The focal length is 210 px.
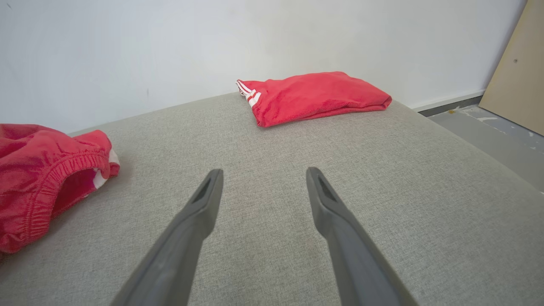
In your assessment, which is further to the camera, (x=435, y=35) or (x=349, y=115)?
(x=435, y=35)

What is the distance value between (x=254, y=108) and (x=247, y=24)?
1.257ft

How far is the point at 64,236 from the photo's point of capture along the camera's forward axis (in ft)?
0.644

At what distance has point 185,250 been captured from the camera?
65 mm

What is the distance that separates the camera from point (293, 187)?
0.217 m

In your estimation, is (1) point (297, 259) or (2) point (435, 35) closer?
(1) point (297, 259)

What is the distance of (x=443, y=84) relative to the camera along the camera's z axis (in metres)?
0.782

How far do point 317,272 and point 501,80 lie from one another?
3.721ft

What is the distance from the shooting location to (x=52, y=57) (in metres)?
0.459

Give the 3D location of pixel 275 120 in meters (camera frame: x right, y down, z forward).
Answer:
(0.003, -0.067, 0.289)

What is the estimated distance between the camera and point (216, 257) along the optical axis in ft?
0.569

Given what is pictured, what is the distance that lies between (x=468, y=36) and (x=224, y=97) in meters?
0.884

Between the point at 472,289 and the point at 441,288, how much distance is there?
21 millimetres

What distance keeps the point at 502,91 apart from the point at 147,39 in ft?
4.062

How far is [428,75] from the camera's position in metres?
0.740

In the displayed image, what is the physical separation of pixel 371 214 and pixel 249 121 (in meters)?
0.216

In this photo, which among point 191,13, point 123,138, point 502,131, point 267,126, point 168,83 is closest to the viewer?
point 267,126

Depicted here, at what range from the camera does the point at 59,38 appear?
44.3 centimetres

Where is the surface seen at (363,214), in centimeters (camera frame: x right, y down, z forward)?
(8.2, 4.3, 18.7)

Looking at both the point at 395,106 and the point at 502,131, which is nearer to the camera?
the point at 395,106

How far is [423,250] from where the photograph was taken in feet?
0.519

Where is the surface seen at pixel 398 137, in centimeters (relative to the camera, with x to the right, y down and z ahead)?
(15.9, -3.8, 26.3)

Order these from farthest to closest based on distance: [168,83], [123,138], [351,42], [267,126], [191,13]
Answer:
[351,42] → [168,83] → [191,13] → [123,138] → [267,126]
